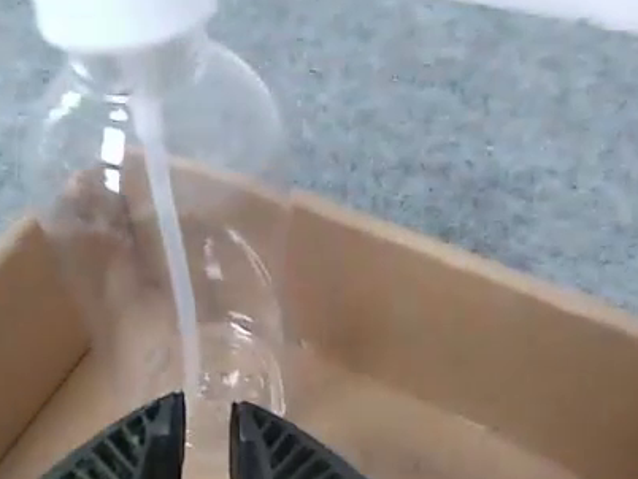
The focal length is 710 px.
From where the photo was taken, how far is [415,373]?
6.71 inches

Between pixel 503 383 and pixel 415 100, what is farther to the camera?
pixel 415 100

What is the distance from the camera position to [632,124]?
0.786 ft

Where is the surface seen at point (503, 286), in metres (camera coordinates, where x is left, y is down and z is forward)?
(-0.034, 0.009, 0.137)

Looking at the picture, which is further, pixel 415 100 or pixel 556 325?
pixel 415 100

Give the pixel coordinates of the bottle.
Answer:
(161, 210)

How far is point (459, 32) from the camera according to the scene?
268 mm

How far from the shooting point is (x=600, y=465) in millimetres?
159

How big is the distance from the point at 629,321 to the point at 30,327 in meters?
0.123

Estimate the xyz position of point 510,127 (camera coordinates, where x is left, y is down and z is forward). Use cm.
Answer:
(-6.1, -3.6, 23.8)

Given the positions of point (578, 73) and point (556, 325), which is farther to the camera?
point (578, 73)

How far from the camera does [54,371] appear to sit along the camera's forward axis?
0.172 m

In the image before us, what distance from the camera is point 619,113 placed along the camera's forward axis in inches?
9.56

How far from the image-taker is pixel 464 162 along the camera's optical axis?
0.749ft

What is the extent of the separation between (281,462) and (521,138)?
15.8 centimetres

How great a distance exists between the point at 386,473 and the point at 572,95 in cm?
14.7

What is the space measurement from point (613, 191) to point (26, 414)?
0.579 ft

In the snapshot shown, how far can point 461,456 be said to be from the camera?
168 millimetres
